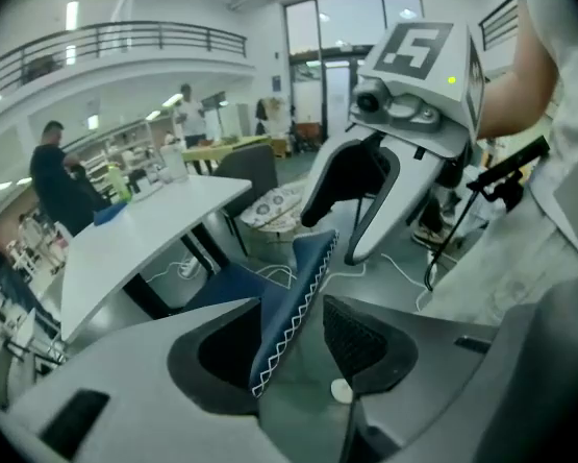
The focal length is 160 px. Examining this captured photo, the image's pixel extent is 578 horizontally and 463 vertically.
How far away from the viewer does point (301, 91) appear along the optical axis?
3429 mm

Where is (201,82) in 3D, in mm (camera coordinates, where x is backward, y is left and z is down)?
(-2889, 2389, -3934)

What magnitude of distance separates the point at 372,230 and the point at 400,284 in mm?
1162

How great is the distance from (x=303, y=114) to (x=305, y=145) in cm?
106.8

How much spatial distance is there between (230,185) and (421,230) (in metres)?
1.607

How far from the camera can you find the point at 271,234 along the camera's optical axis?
4.781 feet

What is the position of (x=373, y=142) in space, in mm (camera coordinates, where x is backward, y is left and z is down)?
(-118, -75, -79)

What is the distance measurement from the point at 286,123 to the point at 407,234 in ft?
13.287

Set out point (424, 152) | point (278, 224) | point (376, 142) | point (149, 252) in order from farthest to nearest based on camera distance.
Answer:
point (278, 224), point (149, 252), point (376, 142), point (424, 152)

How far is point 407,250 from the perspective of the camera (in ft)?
3.689

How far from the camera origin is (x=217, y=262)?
69.5 centimetres

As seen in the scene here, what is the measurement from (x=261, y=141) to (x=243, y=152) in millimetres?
1326

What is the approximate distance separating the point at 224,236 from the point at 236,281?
37.77 inches

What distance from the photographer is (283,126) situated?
3839 millimetres

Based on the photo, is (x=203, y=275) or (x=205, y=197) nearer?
(x=205, y=197)

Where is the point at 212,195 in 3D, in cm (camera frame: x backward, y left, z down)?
(-49.0, 25.4, -11.8)

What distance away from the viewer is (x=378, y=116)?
0.330 ft

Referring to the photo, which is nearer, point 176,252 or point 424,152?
point 424,152

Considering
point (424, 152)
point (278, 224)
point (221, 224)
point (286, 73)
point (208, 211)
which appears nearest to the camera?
point (424, 152)

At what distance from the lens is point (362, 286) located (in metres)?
0.982

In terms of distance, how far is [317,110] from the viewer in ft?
11.832

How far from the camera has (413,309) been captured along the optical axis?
31.09 inches

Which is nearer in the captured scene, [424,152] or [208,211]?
[424,152]
